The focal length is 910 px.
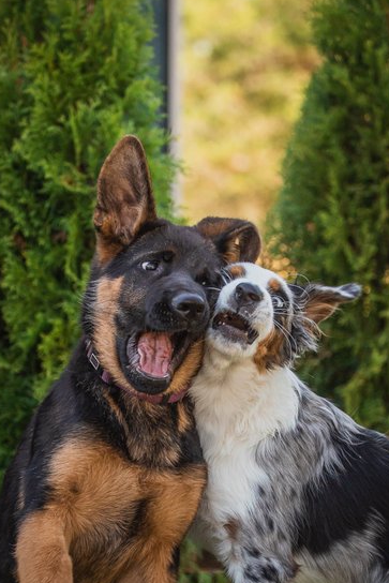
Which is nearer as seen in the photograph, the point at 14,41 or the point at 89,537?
the point at 89,537

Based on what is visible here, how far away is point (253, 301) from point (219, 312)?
0.18 m

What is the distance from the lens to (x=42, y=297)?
569cm

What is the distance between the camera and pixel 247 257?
5176 mm

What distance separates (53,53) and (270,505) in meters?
3.05

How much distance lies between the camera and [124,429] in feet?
14.1

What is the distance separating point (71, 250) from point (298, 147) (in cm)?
191

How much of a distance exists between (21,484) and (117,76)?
277 cm

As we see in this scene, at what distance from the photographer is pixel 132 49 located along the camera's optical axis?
5798 millimetres

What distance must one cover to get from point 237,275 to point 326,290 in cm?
51

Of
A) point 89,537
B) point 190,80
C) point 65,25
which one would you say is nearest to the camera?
point 89,537

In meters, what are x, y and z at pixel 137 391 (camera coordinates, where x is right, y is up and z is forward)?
(-0.27, -0.48, 4.35)

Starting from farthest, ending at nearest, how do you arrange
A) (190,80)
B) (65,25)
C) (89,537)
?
(190,80), (65,25), (89,537)

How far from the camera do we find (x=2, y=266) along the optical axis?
5.82m

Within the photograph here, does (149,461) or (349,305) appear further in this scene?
(349,305)

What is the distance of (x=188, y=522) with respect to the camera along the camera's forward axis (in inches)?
168

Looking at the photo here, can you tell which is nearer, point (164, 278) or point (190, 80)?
point (164, 278)

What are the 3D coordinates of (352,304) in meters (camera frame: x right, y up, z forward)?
(1.08, -0.09, 6.23)

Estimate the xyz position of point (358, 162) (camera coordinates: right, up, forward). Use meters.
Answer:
(1.14, 0.89, 6.28)

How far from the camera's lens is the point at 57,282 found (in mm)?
5760

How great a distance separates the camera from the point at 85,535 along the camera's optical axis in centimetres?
423

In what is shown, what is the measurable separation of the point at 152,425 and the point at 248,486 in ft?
1.99

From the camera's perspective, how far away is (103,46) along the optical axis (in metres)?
5.71
